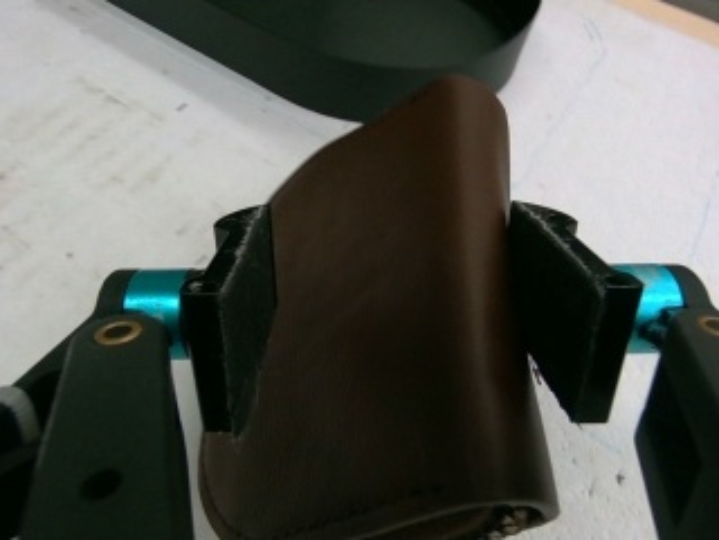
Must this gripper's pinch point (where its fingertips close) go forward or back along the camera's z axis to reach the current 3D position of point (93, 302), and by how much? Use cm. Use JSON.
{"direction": "forward", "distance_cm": 4.3}

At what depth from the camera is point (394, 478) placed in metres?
0.087

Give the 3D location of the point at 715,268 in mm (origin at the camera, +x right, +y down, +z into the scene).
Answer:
(137, 0, 189)

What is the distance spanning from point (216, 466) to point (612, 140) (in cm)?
21.4

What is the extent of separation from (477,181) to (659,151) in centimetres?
16.9

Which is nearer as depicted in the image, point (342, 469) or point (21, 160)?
point (342, 469)

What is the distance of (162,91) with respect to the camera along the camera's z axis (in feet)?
0.696

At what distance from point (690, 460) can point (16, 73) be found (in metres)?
0.267

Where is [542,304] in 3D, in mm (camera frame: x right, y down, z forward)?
(35, 7, 93)

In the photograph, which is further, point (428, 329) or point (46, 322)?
point (46, 322)

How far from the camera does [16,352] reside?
145 mm

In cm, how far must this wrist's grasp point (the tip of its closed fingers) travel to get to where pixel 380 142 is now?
4.1

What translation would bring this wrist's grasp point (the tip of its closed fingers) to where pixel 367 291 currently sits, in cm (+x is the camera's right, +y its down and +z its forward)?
(-0.5, -0.2, -0.7)

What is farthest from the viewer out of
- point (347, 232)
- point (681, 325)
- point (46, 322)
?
point (46, 322)

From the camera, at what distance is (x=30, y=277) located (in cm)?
15.8

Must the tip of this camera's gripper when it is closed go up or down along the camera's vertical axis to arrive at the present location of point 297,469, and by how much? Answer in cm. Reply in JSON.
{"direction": "down", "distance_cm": 3.5}

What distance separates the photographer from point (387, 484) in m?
0.088

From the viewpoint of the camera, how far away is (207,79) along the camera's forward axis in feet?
0.720

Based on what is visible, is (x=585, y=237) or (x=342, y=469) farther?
(x=585, y=237)

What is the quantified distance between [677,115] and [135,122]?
0.252m

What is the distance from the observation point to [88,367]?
0.211 feet

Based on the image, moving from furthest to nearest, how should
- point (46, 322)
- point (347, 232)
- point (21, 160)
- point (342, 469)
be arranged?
point (21, 160) > point (46, 322) > point (347, 232) > point (342, 469)

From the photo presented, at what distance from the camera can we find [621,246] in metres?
0.190

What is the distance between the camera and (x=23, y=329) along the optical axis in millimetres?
149

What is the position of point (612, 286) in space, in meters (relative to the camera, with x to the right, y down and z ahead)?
(0.039, 0.003, 0.075)
